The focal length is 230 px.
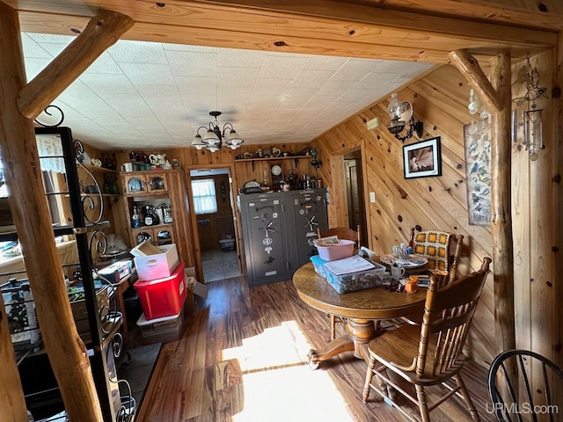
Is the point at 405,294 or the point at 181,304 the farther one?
the point at 181,304

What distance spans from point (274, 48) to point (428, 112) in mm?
1666

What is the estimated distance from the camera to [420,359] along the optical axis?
1168mm

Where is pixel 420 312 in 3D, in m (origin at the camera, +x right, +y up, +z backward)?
(0.78, -0.57, -1.31)

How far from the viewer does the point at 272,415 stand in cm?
154

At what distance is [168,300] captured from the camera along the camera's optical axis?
2.49 m

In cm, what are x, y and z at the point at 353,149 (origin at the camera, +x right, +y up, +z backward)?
(101, 86, -328)

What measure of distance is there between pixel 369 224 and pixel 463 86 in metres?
1.71

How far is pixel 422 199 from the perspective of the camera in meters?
2.22

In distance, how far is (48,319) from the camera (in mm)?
731

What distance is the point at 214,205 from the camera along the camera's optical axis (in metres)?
6.79

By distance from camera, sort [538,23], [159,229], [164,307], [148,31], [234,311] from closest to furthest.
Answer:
[148,31]
[538,23]
[164,307]
[234,311]
[159,229]

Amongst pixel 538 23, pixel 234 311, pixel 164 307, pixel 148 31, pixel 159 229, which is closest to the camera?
pixel 148 31

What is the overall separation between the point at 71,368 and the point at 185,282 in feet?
7.51

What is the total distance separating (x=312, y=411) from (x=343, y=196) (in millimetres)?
2939

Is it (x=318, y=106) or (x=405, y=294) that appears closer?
(x=405, y=294)

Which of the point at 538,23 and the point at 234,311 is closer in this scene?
the point at 538,23

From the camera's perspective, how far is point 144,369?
2006mm

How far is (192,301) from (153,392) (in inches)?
52.1

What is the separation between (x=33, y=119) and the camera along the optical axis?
74cm

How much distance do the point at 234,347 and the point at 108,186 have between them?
9.86 feet

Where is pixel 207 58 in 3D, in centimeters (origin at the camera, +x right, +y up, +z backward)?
(-49, 100, -153)

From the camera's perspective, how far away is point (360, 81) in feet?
6.79
